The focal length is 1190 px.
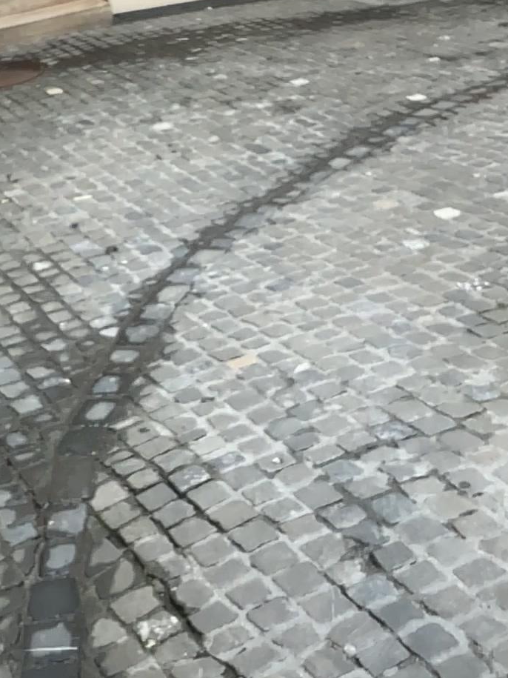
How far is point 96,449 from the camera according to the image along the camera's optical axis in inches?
130

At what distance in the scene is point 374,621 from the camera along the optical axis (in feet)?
8.13

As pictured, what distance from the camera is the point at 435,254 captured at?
4.35 metres

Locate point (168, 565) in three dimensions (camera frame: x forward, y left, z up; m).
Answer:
(2.77, 0.20, -0.51)

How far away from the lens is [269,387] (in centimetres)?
349

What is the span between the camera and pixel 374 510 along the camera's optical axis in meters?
2.84

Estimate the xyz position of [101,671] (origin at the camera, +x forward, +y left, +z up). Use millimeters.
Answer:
(2479, 310, -673)

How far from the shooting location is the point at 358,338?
12.2 ft

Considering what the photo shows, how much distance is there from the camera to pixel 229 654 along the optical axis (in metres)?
2.46

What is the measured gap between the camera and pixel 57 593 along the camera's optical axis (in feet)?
8.98

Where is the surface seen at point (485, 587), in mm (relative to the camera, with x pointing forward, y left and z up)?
(2527, -465, -500)

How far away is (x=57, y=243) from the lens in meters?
4.84
